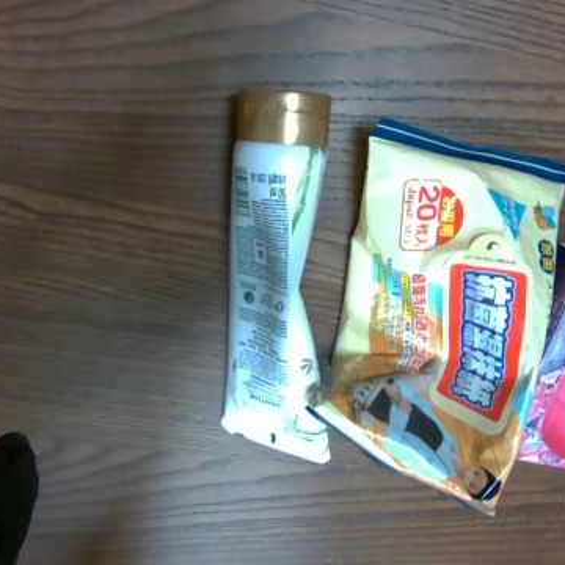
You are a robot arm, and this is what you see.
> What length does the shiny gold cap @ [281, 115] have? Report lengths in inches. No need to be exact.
2 in
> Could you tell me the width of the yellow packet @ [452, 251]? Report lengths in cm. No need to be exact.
11 cm
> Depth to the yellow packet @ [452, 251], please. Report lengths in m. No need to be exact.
0.28 m
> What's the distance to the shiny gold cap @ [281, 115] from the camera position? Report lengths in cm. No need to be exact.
24 cm
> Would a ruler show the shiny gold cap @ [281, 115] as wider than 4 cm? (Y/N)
N
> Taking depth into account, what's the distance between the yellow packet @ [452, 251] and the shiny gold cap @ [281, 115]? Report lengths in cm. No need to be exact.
12 cm
